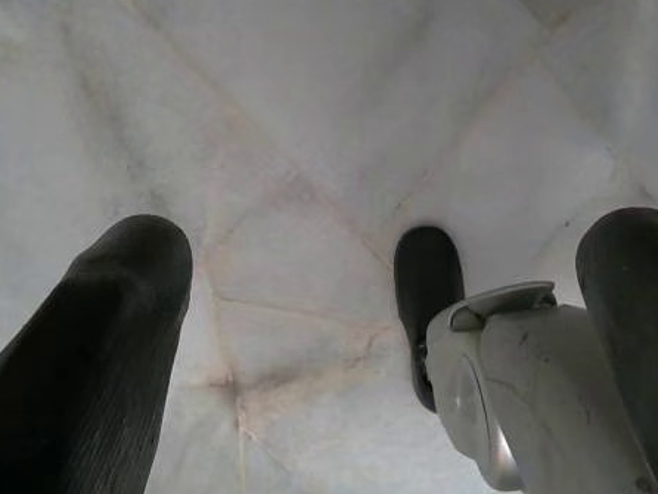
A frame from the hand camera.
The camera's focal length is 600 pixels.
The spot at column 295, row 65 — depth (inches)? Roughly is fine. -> Depth: 23 inches.
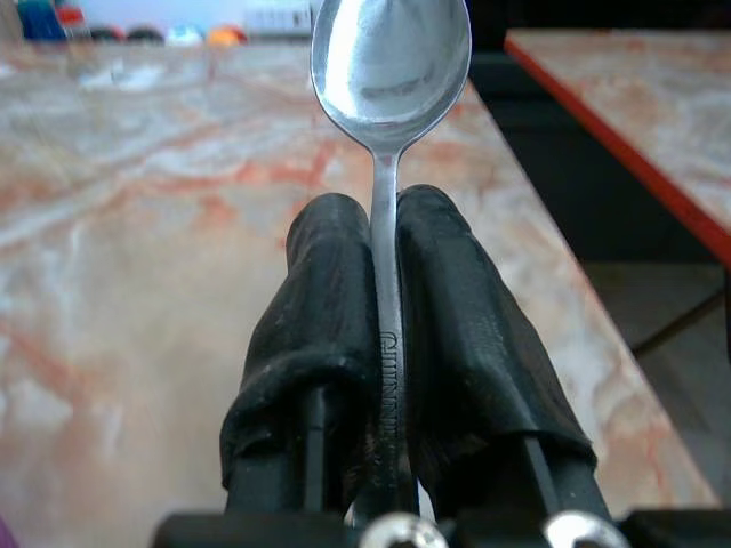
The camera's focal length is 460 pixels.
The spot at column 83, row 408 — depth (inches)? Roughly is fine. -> Depth: 8 inches.
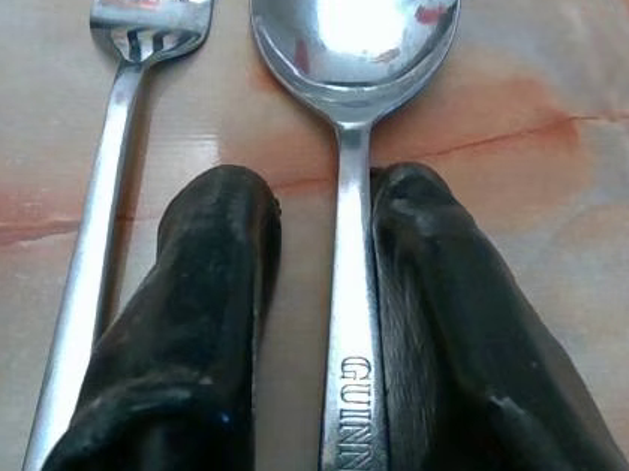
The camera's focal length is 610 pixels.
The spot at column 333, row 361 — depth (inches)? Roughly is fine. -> Depth: 4 inches.
